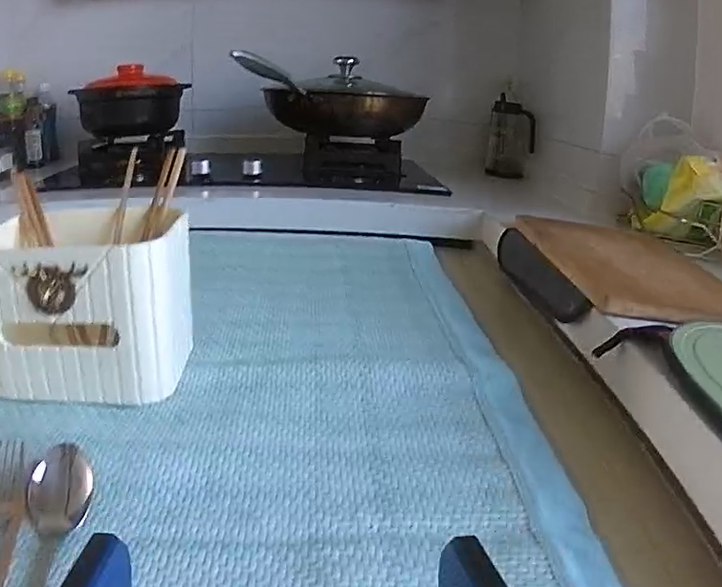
please estimate depth for the teal mat @ (312, 469)
Answer in a sentence. Answer: From the viewpoint of this photo, the teal mat @ (312, 469) is 36.0 centimeters away.
Checking: how far is the wooden cutting board @ (637, 269) from my camera right now? Answer in a sentence. Answer: Along the camera's viewing axis, the wooden cutting board @ (637, 269) is 58.8 centimeters out.
Check whether the distance from the camera to the surface at (47, 91) is below 60 centimeters. Answer yes or no. Answer: no
What distance separates the red-lidded pot @ (130, 101) from the camera? Answer in a sentence. Answer: Looking through the camera, the red-lidded pot @ (130, 101) is about 101.6 centimeters away.
